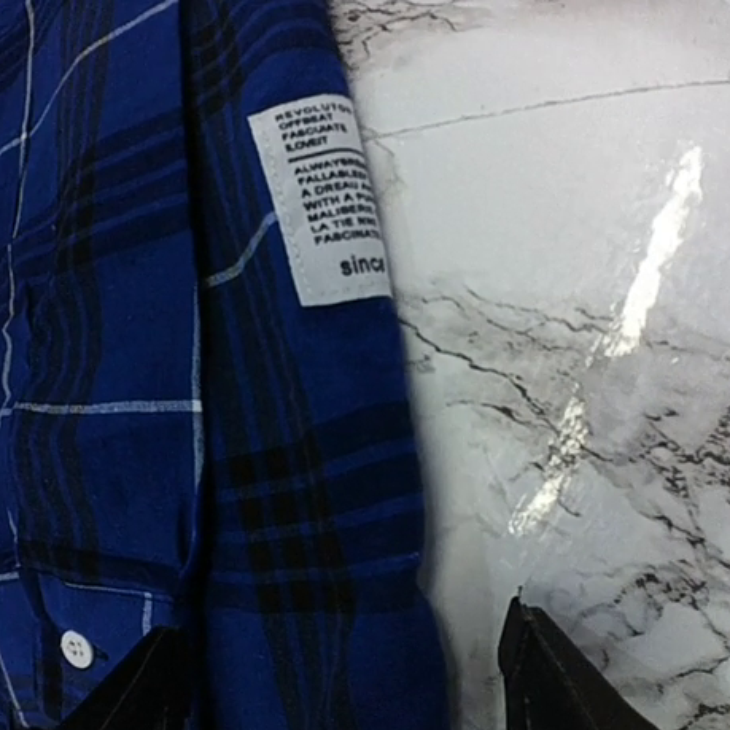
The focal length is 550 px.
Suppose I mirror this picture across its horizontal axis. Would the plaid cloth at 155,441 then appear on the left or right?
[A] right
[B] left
[B] left

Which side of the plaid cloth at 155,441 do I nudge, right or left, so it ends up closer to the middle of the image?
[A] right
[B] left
[B] left

